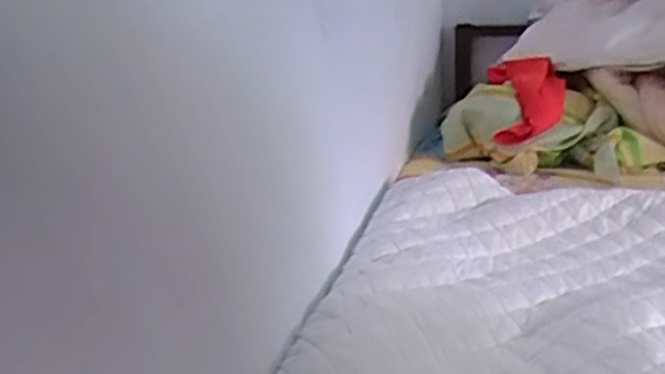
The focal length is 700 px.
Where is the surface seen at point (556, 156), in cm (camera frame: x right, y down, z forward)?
(49.0, -6.6, 152.3)

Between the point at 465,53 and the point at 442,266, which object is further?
the point at 465,53

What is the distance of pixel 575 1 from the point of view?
5.802 ft

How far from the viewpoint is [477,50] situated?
212.7 cm

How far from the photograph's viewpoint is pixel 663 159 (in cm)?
150.1

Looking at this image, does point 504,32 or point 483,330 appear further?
point 504,32

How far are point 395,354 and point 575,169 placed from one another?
87.0 cm

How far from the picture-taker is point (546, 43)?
1725mm

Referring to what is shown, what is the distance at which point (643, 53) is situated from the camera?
1613mm

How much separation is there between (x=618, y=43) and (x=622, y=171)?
37.7cm

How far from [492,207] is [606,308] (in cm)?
37.7

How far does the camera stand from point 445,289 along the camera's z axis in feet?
3.299

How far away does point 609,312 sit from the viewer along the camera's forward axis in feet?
2.996

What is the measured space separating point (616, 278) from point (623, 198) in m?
0.273

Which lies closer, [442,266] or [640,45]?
[442,266]

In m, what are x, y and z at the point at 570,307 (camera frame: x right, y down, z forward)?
(0.326, 0.165, 0.956)

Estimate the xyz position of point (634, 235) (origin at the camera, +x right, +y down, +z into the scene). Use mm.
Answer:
(514, 83, 1186)

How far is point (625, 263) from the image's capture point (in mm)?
1110

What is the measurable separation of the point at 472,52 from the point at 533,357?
4.611 ft

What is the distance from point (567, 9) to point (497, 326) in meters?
1.121

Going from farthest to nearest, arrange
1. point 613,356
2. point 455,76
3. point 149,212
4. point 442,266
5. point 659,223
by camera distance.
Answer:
1. point 455,76
2. point 659,223
3. point 442,266
4. point 613,356
5. point 149,212

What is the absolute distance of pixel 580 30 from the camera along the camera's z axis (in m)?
1.709

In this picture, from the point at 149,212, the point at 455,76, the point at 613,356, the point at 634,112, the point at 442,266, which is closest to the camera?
the point at 149,212
